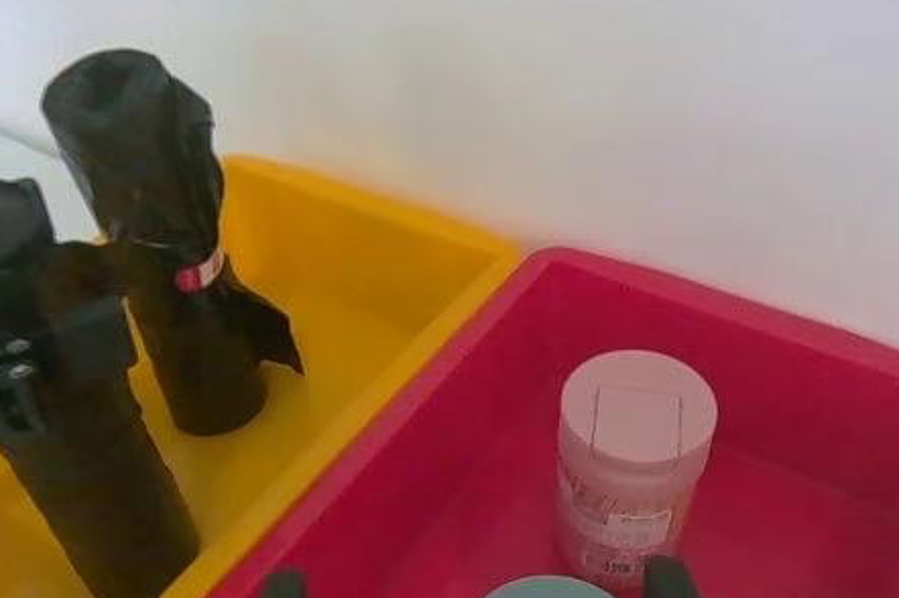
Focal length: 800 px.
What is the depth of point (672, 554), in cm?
29.5
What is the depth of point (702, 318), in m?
0.310
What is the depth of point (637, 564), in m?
0.284
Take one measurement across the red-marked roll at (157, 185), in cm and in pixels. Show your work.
True size ≈ 16.2 cm
Edges: (101, 52), (255, 415)
Size in pixels = √((255 - 101)² + (415 - 52)²) = 394 px
